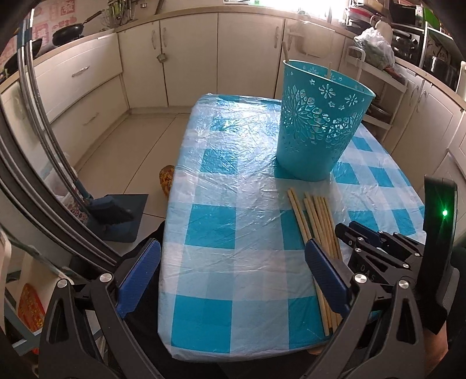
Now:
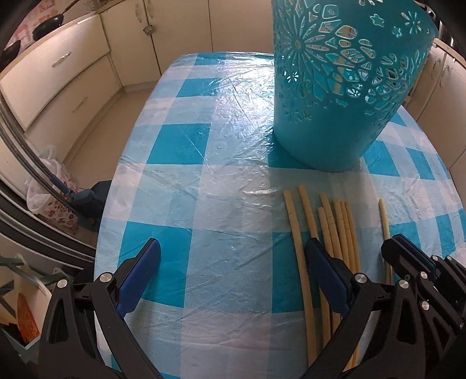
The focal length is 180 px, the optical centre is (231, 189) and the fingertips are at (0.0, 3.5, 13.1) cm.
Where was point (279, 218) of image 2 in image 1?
[282, 203]
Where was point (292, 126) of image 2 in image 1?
[287, 154]
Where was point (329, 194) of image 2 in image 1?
[310, 193]
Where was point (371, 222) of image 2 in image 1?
[337, 208]
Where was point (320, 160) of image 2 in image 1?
[304, 174]
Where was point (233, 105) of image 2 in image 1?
[250, 140]
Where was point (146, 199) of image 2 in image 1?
[204, 191]
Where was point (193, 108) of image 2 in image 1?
[224, 140]
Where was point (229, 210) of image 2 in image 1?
[255, 198]
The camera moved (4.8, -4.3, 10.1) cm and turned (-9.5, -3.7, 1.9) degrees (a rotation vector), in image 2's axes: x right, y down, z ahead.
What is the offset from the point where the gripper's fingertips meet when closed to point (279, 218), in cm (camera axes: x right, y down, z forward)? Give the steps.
Same point in image 1: (282, 203)
Lens distortion: small
Corrected for the turn = (282, 203) rotated by (9.5, 3.7, -1.9) degrees = (295, 171)
Shift in y = 171 − 218 = -47 px
Pixels from centre = 171 − 189 = -18 px
Depth = (focal length × move down − pixels from centre × move ahead) / shift = (180 × (-4.3) − (-18) × 10.1) / (-47) = (-774 − (-181.8)) / (-47) = -592.2 / (-47) = 12.6 cm
Right of the camera = (x − centre x) × depth / focal length = (279 − 231) × 12.6 / 180 = 3.4 cm
Down from the camera = (y − centre y) × depth / focal length = (218 − 189) × 12.6 / 180 = 2.0 cm
Offset = (right, down, depth) − fingertips = (3.4, 2.0, 12.6) − (0.0, 3.5, 13.1) = (3.4, -1.5, -0.5) cm
Between the fingers? maybe
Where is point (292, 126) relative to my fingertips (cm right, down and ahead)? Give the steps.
Same point in image 1: (287, 154)
Lens distortion: too large to triangulate
Estimated depth ≈ 13.0 cm
Right of the camera ≈ 4.8 cm
Down from the camera ≈ -5.0 cm
Offset = (right, down, depth) − fingertips = (4.8, -5.0, 13.0) − (0.0, 3.5, 13.1) = (4.8, -8.5, -0.1) cm
Between the fingers? no
